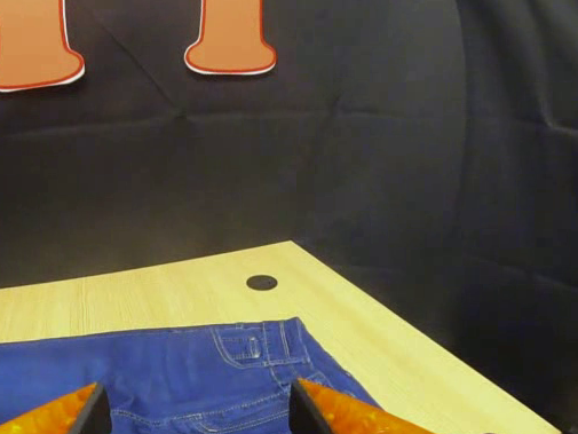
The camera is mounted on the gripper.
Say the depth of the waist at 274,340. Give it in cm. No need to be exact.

42 centimeters

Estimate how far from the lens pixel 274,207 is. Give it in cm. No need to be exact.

65 centimeters

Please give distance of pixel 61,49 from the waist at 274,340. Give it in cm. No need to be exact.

50 centimeters

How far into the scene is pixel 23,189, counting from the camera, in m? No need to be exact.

0.41 meters

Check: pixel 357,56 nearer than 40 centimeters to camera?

Nope

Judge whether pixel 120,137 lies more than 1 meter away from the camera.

Nope

